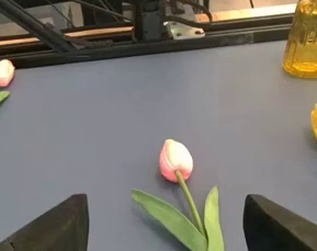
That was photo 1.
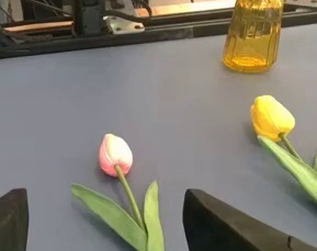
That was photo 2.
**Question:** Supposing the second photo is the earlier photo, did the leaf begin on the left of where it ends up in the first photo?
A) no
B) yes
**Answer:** B)

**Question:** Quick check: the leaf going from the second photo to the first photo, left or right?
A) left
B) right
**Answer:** B)

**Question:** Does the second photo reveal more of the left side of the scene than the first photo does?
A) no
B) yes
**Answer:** A)

